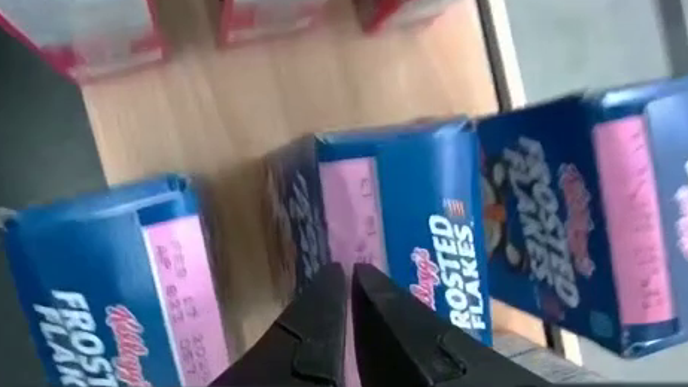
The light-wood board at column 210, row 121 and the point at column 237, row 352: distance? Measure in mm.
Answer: About 109 mm
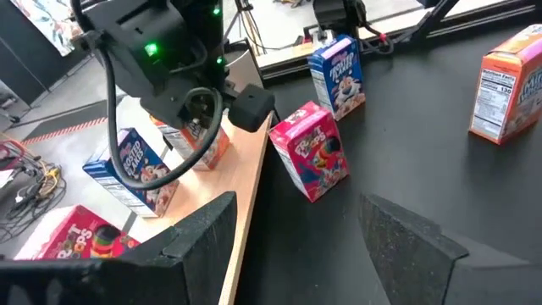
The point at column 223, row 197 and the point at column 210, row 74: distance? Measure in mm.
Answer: About 243 mm
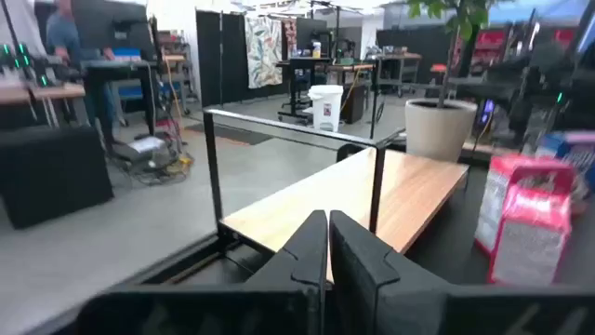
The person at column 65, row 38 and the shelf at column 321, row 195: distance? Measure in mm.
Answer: About 3359 mm
